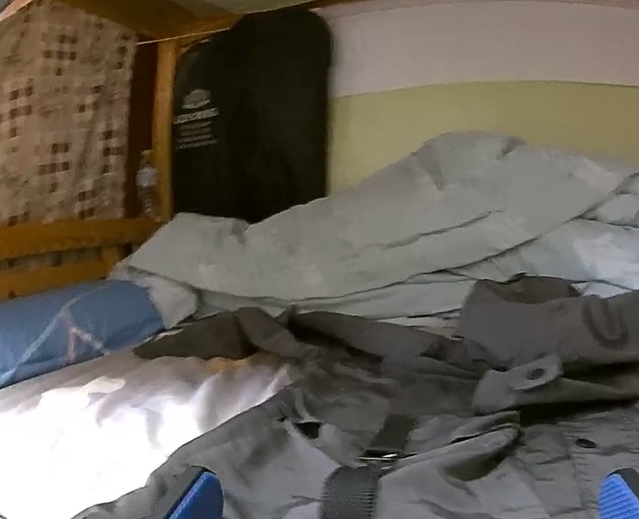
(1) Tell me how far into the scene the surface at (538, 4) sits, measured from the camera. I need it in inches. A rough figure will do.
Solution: 39 inches.
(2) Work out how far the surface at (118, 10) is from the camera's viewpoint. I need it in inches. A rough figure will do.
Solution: 42 inches.
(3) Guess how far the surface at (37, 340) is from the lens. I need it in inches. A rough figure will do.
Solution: 23 inches.
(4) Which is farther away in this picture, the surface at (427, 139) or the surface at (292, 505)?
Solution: The surface at (427, 139).
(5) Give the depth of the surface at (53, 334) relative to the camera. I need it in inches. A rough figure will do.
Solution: 24 inches.
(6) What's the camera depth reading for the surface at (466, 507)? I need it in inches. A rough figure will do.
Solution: 7 inches.
